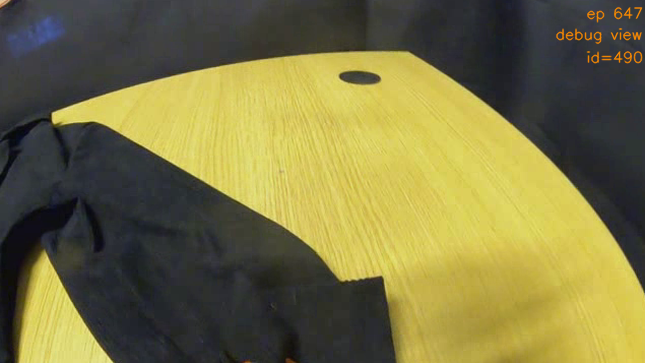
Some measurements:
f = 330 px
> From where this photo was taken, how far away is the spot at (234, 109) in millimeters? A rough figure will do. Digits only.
360
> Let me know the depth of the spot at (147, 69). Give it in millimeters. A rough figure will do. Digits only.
539
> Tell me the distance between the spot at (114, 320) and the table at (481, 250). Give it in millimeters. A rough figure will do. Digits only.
226
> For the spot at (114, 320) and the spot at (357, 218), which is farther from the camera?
spot at (357, 218)
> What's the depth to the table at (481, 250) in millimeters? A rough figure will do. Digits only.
197
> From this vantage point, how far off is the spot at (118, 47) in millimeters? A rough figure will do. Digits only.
497
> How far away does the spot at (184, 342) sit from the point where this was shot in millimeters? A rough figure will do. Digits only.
135
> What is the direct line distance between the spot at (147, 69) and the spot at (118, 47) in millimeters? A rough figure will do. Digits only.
81
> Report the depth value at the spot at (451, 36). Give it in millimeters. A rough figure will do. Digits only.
582
